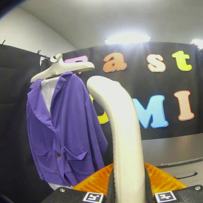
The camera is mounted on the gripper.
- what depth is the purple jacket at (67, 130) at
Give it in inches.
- About 17 inches.
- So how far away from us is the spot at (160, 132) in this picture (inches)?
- About 33 inches.
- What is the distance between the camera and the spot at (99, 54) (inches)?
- About 44 inches.
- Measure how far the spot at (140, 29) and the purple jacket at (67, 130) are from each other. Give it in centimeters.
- About 299 centimeters.
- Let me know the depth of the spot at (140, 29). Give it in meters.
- About 2.28 meters.
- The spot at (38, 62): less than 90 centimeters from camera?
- No.
